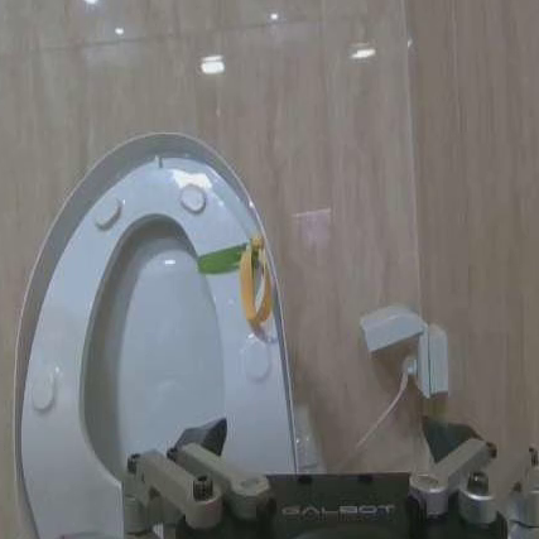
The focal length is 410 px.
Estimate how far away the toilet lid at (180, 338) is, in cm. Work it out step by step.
Actual span: about 37.6 cm
Opposite edges: (16, 358), (282, 327)
Apparent span = sqrt((282 - 16)^2 + (358 - 327)^2) = 268 px
Depth = focal length * actual span / apparent span = 410 * 37.6 / 268 = 57.5 cm
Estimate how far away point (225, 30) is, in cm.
88.2
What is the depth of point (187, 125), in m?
0.886
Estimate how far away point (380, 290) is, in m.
0.930
